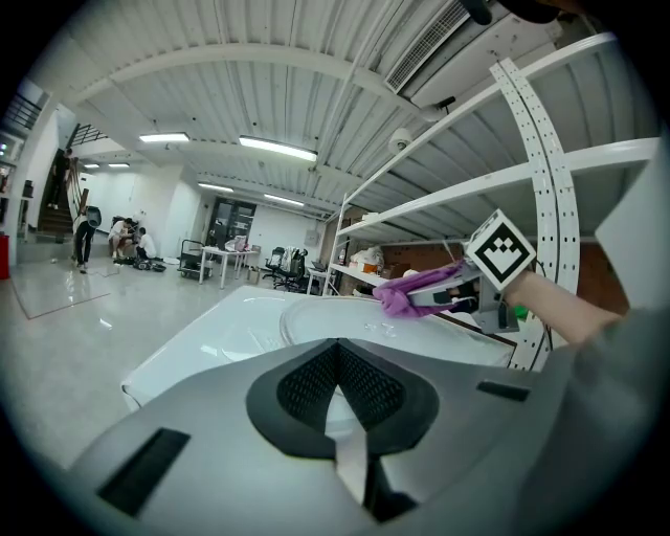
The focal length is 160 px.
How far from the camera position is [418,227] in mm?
1079

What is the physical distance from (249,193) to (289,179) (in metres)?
1.834

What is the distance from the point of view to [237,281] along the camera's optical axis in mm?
3671

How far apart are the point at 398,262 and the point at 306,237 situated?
12.509ft

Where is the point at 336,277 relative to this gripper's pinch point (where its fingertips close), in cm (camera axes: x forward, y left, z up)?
(270.8, -1.1, -20.8)

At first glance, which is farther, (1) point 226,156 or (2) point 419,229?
(1) point 226,156

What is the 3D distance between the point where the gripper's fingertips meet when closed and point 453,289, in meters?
0.174

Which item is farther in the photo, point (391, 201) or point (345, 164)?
point (345, 164)

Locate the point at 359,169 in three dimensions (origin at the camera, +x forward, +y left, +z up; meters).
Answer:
(2.837, -0.476, 1.868)

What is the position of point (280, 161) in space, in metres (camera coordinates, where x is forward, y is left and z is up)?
(2.804, 1.129, 2.077)

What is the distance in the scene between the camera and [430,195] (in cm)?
60.5

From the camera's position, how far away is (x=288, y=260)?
166.21 inches

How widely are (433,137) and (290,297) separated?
3.491 ft

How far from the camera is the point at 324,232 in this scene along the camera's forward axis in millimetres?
5017

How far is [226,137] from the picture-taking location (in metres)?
2.158

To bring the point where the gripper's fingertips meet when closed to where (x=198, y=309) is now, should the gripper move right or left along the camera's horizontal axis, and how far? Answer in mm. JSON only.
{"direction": "left", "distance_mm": 1994}

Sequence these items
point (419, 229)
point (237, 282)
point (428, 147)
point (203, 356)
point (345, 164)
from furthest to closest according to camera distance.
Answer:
point (237, 282)
point (345, 164)
point (419, 229)
point (428, 147)
point (203, 356)

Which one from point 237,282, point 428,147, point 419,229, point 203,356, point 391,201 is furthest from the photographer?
point 237,282

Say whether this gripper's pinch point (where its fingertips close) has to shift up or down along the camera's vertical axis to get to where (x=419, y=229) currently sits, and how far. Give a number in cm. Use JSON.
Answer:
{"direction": "up", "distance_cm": 31.2}

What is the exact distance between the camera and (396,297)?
0.259 meters

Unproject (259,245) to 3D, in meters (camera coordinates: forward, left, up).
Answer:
(5.057, 2.599, 0.612)

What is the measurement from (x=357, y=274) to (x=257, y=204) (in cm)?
508.6

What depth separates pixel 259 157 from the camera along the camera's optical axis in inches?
106.38

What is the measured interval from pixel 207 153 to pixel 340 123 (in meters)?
3.277

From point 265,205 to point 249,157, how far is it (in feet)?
7.411

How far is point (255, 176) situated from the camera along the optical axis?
12.711ft

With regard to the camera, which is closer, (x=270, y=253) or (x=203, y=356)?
(x=203, y=356)
